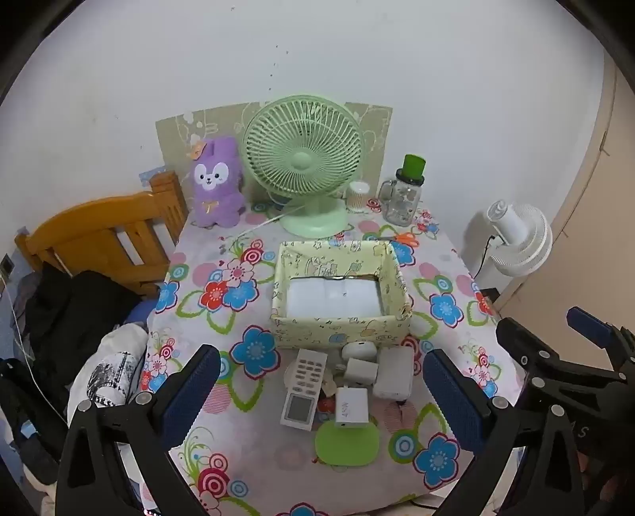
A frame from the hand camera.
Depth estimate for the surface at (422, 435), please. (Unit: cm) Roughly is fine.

The camera is 29 cm from the surface at (422, 435).

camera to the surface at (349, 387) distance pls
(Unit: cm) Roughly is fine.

Looks like 35 cm.

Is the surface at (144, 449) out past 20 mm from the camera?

yes

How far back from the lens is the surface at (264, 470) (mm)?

Around 255 mm.

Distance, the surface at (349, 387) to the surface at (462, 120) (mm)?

My estimate is 743 mm.

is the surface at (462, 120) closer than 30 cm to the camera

no

